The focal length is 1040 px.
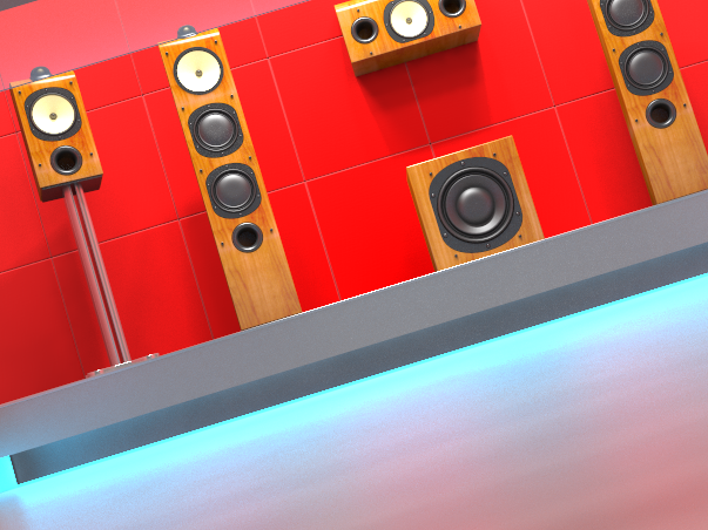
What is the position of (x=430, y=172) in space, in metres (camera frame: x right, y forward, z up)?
(0.25, 3.33, 0.30)

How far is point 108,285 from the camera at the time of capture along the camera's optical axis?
3512mm

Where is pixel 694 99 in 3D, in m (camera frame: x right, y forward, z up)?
(1.31, 3.90, 0.64)

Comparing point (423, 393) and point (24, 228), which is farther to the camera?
point (24, 228)

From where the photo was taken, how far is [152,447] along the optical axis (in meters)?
3.16

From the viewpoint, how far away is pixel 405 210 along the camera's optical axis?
3953 millimetres

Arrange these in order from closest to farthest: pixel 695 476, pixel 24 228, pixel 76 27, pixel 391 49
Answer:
pixel 695 476, pixel 76 27, pixel 391 49, pixel 24 228

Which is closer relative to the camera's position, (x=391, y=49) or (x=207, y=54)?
(x=207, y=54)

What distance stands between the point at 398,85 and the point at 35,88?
1.31 m

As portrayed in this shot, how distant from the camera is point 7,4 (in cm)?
80

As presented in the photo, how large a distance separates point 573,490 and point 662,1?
351cm

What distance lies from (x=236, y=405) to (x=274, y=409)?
265mm

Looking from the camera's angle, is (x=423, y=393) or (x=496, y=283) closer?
(x=423, y=393)

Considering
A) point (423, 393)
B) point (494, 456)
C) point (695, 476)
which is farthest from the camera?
point (423, 393)

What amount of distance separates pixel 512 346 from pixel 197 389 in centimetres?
103

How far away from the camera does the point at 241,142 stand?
346cm

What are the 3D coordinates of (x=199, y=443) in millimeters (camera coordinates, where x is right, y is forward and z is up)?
(-387, 2662, -448)

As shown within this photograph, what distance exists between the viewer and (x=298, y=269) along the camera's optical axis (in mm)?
3968

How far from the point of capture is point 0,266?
4037 millimetres

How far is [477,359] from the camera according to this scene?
8.48 ft

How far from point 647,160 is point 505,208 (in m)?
0.52

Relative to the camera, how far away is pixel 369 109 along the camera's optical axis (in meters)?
3.98

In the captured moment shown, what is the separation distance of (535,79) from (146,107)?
1498mm
